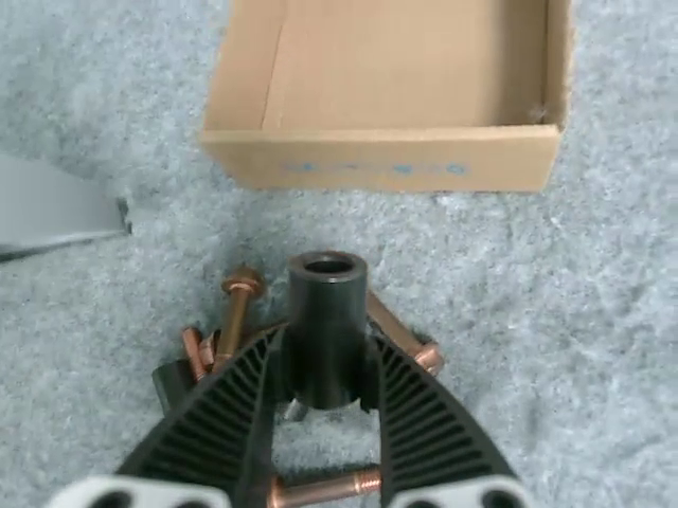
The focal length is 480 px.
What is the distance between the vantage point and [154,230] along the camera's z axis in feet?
0.88

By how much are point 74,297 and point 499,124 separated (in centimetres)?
24.7

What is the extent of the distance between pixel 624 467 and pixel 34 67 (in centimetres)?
42.3

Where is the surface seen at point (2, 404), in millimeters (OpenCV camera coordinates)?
(-194, 84, 265)

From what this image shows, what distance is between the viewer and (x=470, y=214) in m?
0.22

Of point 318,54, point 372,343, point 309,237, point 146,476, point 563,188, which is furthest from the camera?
point 318,54

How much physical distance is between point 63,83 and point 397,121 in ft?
0.78

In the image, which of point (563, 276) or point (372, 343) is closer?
point (372, 343)

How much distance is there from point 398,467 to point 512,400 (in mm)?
127

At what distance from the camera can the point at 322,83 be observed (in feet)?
0.87

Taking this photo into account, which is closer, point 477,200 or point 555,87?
point 555,87

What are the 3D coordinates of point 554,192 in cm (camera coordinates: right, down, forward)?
(9.2, -2.8, 21.6)

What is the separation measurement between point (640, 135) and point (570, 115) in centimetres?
3.1

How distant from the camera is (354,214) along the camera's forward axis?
240 mm

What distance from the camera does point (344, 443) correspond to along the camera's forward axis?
8.24 inches

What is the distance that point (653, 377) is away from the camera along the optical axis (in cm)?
18.5

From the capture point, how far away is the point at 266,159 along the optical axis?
0.22 meters

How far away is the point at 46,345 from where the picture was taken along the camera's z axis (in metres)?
0.27

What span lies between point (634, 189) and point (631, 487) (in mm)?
120

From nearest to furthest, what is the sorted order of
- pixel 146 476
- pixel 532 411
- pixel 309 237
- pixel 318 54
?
pixel 146 476, pixel 532 411, pixel 309 237, pixel 318 54

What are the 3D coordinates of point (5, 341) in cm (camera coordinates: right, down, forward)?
(-20.0, 5.0, 27.7)

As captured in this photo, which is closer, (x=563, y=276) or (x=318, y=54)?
(x=563, y=276)

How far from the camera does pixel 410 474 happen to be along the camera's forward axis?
82 mm
